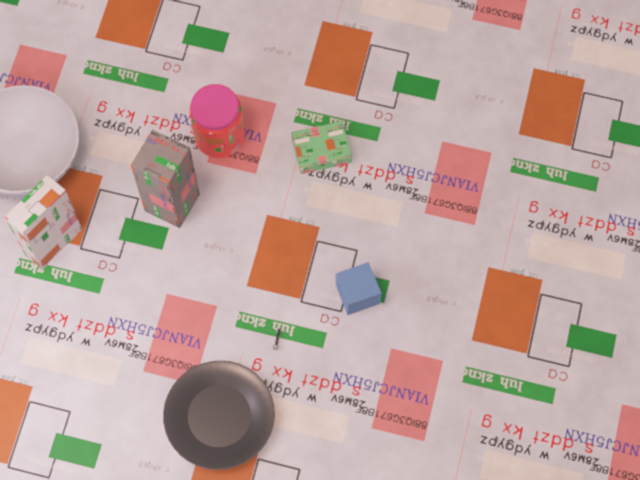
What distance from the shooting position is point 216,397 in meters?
2.371

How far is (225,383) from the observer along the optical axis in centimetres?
237.8

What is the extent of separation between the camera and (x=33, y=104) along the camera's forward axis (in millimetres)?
2527

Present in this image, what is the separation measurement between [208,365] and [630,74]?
35.04 inches

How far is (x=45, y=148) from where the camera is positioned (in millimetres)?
2524

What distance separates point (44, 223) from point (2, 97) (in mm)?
295

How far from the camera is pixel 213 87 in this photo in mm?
2432

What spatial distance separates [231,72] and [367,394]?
619mm

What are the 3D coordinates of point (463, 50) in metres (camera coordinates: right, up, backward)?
(0.251, 0.331, -2.593)

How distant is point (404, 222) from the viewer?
2.480 m

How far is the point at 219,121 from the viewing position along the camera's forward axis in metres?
2.410

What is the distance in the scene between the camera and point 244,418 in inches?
92.87

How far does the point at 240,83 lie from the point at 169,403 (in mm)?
581

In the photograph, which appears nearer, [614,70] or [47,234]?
[47,234]

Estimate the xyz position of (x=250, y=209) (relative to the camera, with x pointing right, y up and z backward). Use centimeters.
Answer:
(-11.7, 5.1, -248.9)

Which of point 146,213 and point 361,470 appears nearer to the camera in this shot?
point 361,470
